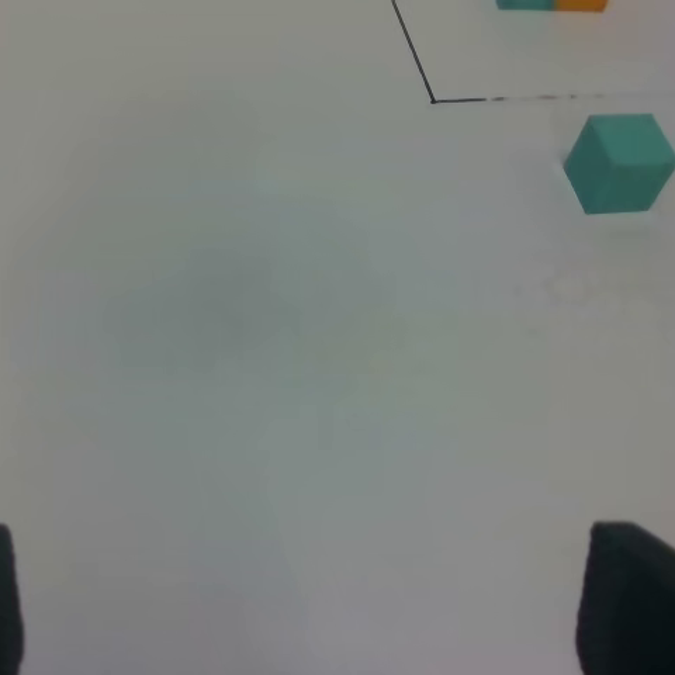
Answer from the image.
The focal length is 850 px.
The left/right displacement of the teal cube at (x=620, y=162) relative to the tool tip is 18.1 cm to the right.
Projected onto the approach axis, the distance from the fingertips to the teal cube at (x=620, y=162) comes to 36.6 cm.
